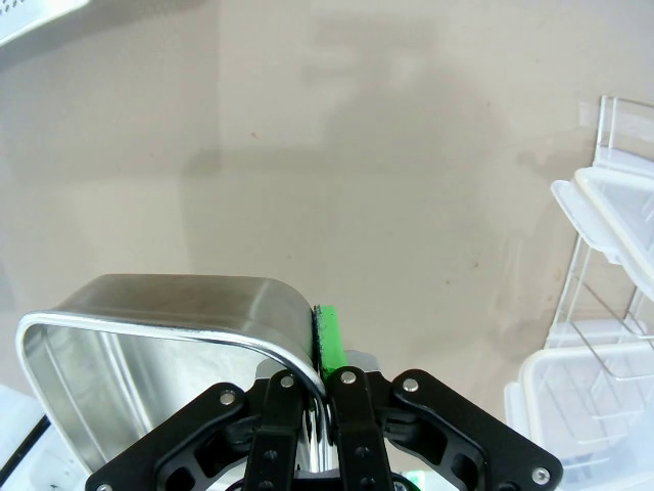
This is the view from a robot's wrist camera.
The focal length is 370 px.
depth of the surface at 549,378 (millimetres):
311
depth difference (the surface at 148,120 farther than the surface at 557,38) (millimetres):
51
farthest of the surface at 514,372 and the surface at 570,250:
surface at 514,372
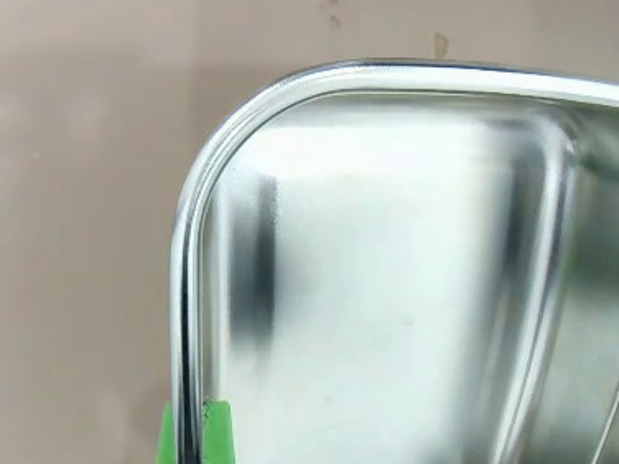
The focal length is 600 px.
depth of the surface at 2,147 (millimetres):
255
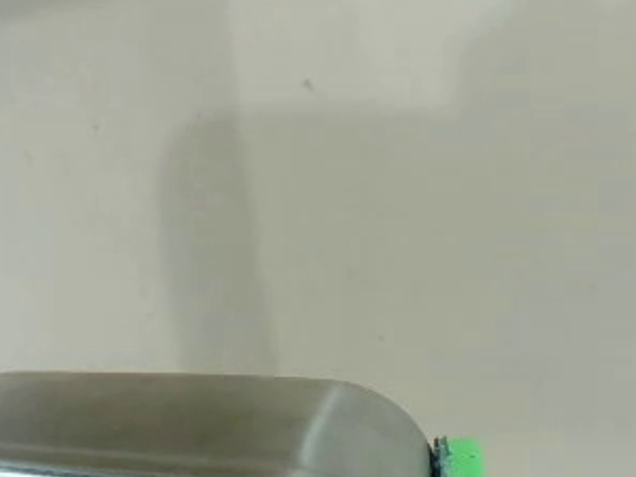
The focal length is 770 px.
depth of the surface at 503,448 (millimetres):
285
